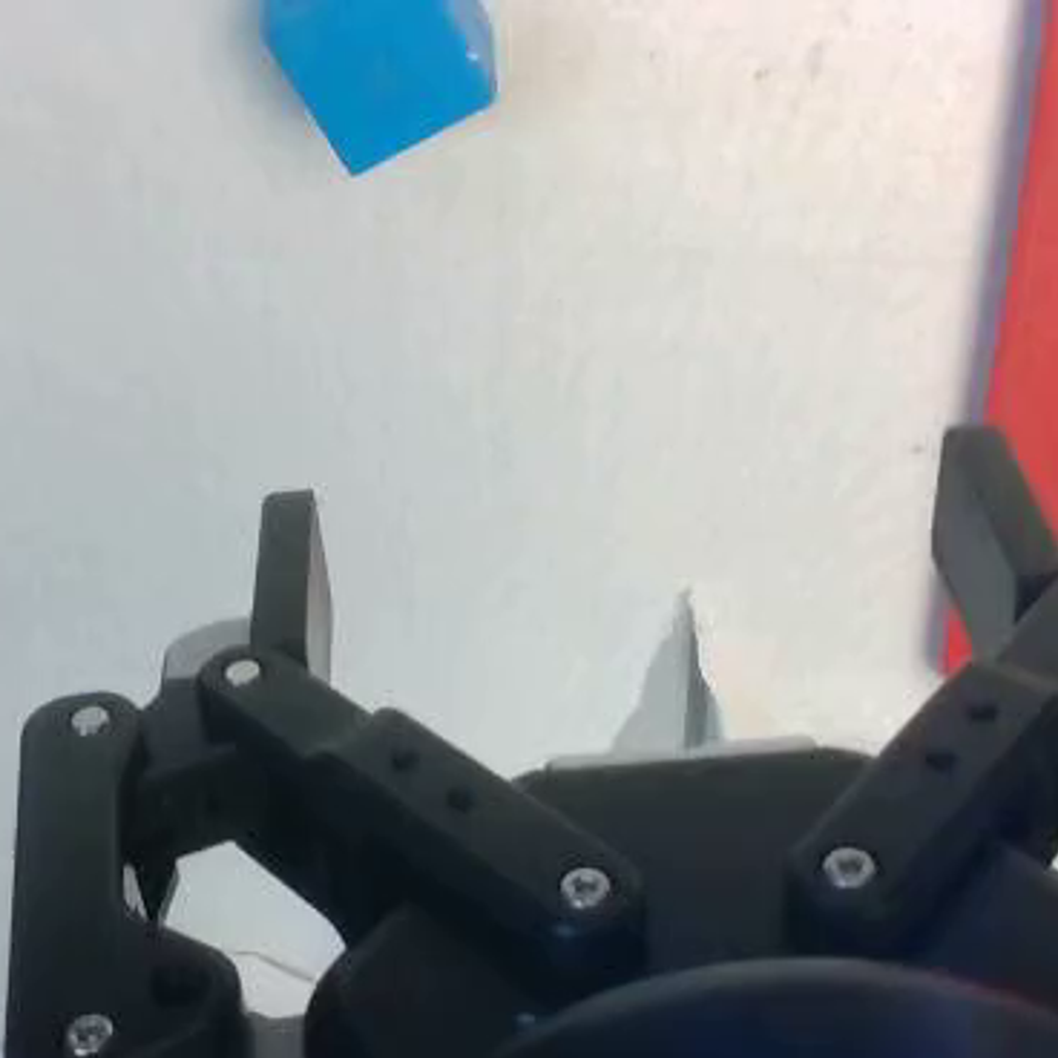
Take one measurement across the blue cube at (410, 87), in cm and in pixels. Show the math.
Physical span ~ 5.7 cm
Edge pixels: (291, 87), (495, 87)
Span in the image = 495 - 291 = 204 px
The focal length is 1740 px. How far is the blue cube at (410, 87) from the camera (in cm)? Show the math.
Depth = focal length * physical span / span in the image = 1740 * 5.7 / 204 = 48.6 cm
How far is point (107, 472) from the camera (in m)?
0.66
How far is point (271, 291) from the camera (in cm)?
59.9
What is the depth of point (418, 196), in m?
0.57
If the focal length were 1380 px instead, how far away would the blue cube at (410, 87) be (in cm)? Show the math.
Depth = focal length * physical span / span in the image = 1380 * 5.7 / 204 = 38.6 cm
